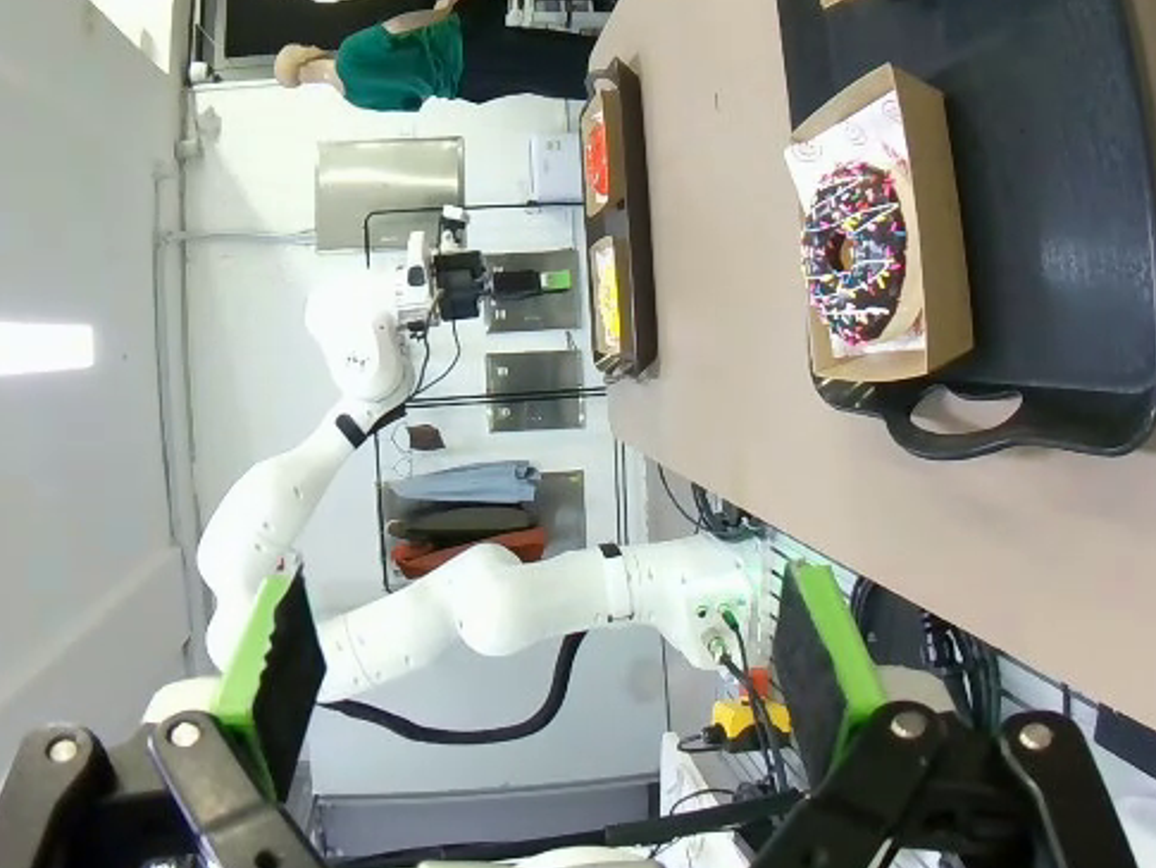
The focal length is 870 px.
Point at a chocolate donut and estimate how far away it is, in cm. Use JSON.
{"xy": [854, 220], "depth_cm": 40.3}
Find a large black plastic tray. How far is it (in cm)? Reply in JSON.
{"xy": [1009, 22], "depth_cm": 31.1}
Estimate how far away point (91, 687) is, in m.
2.745
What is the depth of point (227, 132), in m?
4.304
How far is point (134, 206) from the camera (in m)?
3.684
